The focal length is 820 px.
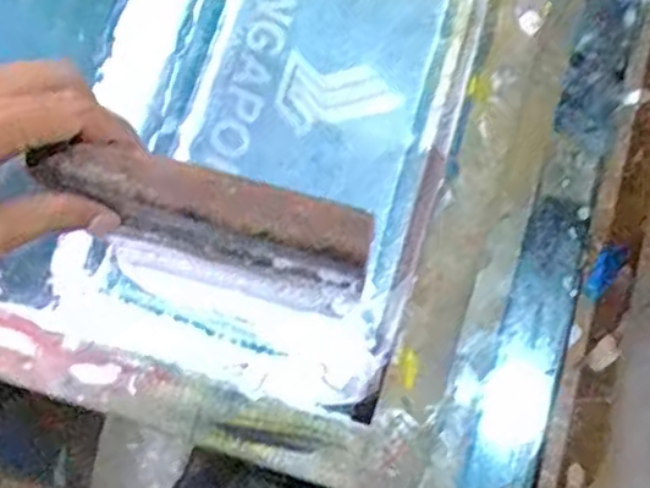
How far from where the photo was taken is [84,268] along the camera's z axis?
44.1cm

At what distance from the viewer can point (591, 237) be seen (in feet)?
1.462

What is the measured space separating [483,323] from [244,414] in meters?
0.137

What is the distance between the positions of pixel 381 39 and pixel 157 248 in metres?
0.179

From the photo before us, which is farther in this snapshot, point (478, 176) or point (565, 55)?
point (565, 55)

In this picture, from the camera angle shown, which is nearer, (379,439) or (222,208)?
(222,208)

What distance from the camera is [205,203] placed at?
336 mm

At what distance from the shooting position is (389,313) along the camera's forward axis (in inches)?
16.97

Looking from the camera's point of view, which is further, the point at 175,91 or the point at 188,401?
the point at 175,91

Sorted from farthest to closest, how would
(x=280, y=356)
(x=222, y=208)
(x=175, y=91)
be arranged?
(x=175, y=91) → (x=280, y=356) → (x=222, y=208)

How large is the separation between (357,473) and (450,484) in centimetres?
6.8

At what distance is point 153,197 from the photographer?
13.32 inches

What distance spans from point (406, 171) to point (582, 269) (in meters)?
0.108

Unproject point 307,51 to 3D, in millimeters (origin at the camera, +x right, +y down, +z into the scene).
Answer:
(-10, -111, 473)

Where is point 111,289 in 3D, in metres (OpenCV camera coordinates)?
(-0.114, 0.024, 0.442)

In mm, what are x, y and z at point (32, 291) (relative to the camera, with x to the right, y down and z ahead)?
(-156, 25, 441)

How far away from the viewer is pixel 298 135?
45.9cm

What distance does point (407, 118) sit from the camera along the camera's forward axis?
46.0 cm

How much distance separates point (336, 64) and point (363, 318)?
14.8 cm

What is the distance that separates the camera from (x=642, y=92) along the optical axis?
463 millimetres

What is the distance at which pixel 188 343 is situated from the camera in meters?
0.434

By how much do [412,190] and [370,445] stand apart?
14.3 cm

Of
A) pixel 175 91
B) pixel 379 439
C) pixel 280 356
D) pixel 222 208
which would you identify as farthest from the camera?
pixel 175 91
